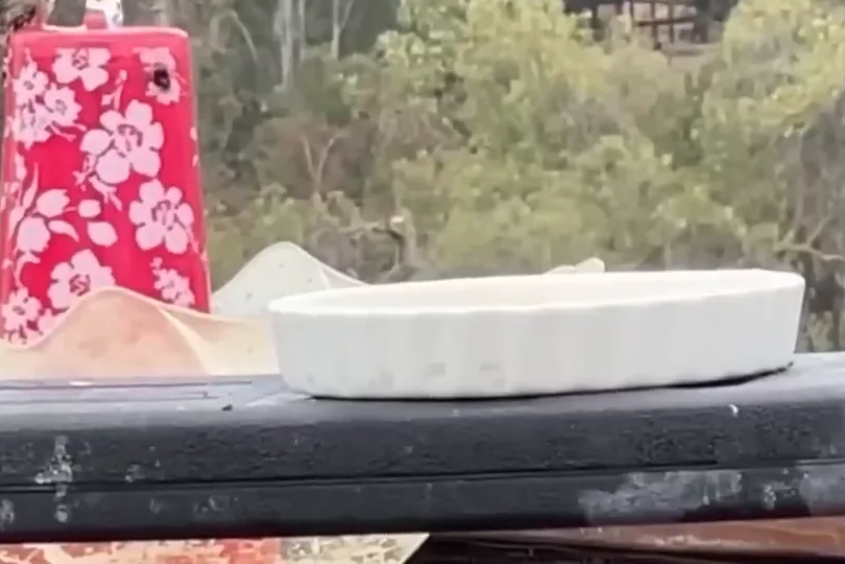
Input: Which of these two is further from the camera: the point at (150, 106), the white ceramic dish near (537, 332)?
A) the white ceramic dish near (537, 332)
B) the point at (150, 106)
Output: B
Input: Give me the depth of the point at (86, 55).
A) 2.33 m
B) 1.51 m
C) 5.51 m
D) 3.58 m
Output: B
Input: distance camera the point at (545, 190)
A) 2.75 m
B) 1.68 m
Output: B
